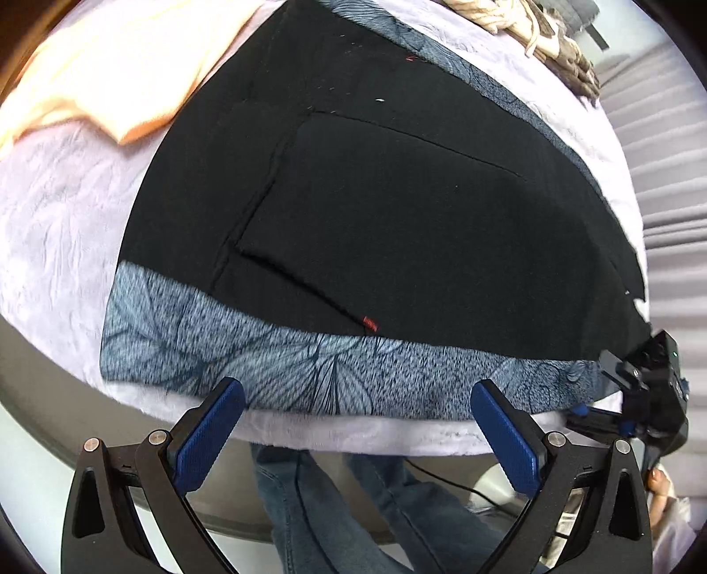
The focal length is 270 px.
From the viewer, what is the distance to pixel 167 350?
10.3 cm

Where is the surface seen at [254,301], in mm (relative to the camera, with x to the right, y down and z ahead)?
(-51, 1, 130)

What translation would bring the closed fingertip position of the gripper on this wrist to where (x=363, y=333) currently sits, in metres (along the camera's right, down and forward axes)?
(0.004, -0.016, 0.018)

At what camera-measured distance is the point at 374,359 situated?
14.2cm

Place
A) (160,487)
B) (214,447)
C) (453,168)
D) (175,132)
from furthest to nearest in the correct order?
(453,168), (175,132), (214,447), (160,487)

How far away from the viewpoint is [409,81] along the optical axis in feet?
0.629

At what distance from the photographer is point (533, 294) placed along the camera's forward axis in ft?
0.607

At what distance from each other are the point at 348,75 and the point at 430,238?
0.514 ft

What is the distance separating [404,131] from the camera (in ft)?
0.576

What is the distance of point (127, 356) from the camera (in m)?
0.095

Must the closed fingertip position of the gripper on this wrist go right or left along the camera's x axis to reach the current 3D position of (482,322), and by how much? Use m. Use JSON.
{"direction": "right", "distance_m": 0.087}

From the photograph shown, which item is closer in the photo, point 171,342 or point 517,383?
point 171,342

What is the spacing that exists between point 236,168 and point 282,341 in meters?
0.100

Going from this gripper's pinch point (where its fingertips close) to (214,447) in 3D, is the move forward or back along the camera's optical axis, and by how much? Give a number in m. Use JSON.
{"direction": "back", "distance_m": 0.053}

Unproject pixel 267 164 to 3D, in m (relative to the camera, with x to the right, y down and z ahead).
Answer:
(-0.052, -0.078, 0.140)

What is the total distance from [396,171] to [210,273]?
128 mm

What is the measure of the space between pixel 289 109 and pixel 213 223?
0.319 ft

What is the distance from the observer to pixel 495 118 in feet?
0.746

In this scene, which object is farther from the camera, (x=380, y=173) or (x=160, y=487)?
(x=380, y=173)

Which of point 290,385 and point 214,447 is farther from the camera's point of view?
point 290,385

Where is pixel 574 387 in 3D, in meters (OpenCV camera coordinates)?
(0.234, 0.095, 0.211)

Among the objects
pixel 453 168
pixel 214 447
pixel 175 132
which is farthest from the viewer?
pixel 453 168

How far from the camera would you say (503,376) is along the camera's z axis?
178 millimetres

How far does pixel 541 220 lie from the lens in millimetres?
181

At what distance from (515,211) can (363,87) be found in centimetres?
15.8

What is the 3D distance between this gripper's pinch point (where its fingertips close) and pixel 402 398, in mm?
35
